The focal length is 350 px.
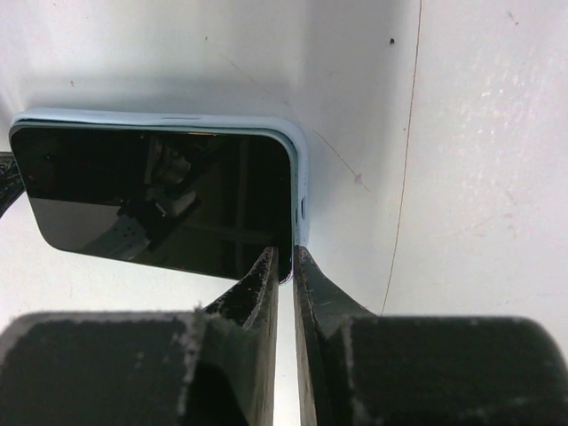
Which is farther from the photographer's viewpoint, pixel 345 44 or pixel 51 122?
pixel 51 122

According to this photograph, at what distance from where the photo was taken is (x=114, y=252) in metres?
0.193

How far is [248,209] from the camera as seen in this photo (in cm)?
15.6

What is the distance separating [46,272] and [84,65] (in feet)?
0.515

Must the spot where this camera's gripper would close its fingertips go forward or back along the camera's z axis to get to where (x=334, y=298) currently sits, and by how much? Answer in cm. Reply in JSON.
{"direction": "back", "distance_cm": 6.1}

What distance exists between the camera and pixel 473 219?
0.139 m

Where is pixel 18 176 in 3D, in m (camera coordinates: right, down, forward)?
(-0.143, -0.018, 0.187)

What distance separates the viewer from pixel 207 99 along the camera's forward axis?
0.152 metres

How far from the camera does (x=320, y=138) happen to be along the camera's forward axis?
0.475 ft

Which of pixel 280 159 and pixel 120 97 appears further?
pixel 120 97

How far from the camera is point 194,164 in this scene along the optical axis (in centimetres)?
15.5

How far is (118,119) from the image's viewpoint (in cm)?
16.3

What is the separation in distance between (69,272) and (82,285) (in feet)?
0.040

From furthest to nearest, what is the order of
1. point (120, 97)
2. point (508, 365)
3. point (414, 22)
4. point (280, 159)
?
point (120, 97) → point (280, 159) → point (414, 22) → point (508, 365)

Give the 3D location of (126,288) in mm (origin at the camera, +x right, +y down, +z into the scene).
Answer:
(-102, 51, 225)

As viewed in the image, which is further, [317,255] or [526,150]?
[317,255]

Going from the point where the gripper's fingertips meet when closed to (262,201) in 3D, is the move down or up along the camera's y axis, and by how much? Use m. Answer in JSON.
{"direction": "up", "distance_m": 0.021}

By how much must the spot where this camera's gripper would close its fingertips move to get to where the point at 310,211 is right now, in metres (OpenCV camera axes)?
(0.013, -0.016, 0.011)

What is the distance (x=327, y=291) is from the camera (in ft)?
0.306

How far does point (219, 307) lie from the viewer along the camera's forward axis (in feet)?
0.274

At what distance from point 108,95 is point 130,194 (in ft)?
0.158

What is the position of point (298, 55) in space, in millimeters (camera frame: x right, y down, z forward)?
(5, -59, 133)

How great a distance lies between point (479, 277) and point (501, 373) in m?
0.135

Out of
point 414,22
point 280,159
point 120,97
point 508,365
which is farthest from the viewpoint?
point 120,97

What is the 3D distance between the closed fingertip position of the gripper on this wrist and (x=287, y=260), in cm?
1.3

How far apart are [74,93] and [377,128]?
14.6cm

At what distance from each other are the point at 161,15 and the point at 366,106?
9.1 cm
